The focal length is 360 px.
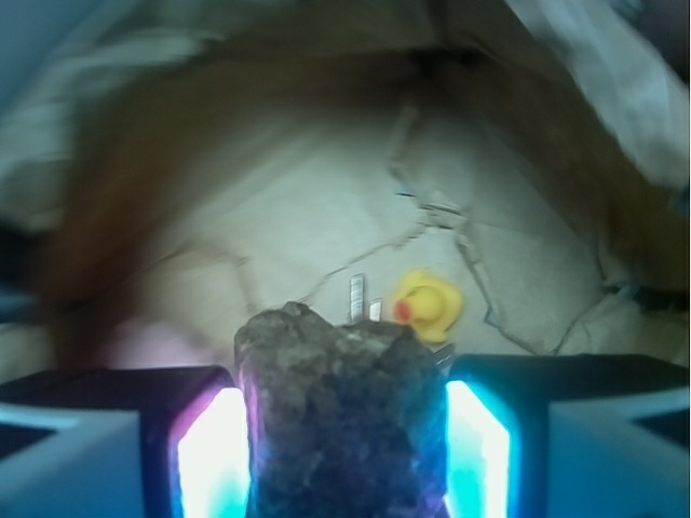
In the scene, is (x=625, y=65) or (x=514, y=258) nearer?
(x=625, y=65)

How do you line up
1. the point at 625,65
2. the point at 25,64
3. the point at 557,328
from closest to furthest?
the point at 625,65 < the point at 25,64 < the point at 557,328

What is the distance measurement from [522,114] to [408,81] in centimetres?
6.2

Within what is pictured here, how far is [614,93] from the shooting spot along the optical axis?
0.270 ft

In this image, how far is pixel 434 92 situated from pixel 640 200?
112mm

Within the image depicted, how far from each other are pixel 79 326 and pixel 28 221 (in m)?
0.104

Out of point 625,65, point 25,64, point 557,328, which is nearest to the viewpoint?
point 625,65

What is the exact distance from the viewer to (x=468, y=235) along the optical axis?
179 mm

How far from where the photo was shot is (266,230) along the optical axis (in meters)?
0.194

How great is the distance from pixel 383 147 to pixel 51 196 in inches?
5.97

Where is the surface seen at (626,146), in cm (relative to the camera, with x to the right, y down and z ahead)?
(7.8, -3.1, 8.6)

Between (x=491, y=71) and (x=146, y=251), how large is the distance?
206 mm

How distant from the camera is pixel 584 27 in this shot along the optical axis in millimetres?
78

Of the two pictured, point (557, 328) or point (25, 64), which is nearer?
point (25, 64)

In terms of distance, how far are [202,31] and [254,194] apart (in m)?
0.087

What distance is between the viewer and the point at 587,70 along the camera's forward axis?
0.082 meters

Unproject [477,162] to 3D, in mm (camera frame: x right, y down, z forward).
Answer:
(78, -53, 183)

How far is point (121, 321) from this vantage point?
191mm

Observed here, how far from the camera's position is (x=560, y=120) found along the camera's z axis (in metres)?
0.165

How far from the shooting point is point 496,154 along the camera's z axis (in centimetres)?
18.2

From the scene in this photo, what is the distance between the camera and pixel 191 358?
167mm

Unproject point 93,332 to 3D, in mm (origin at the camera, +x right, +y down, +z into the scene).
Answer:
(-131, 38, 191)

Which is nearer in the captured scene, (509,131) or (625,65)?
(625,65)
